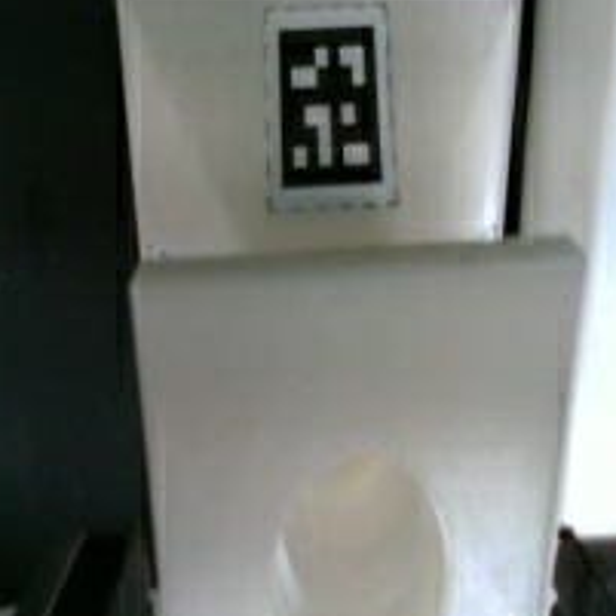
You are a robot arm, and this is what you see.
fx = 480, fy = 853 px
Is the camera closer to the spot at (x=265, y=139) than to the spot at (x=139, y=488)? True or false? True
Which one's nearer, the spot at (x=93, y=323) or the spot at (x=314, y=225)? The spot at (x=314, y=225) is closer to the camera.
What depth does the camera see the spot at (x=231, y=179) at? 3.9in.
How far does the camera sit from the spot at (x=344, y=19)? 3.7in, roughly.
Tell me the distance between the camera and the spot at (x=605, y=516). 4.4in, roughly.
